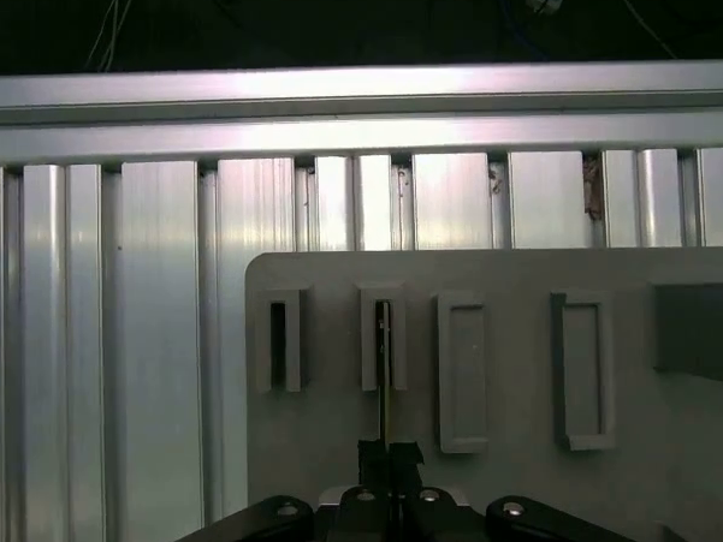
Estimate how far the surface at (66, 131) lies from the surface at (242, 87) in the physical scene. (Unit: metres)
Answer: Approximately 0.075 m.
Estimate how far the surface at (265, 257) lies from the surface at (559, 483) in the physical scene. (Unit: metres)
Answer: Approximately 0.145 m.
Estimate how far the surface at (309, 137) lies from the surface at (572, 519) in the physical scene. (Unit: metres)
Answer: Approximately 0.159 m.
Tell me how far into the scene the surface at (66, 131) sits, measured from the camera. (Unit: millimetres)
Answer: Approximately 194 mm.
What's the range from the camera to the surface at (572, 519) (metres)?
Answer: Approximately 0.099 m.
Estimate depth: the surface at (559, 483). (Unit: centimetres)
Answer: Approximately 18.4 cm.
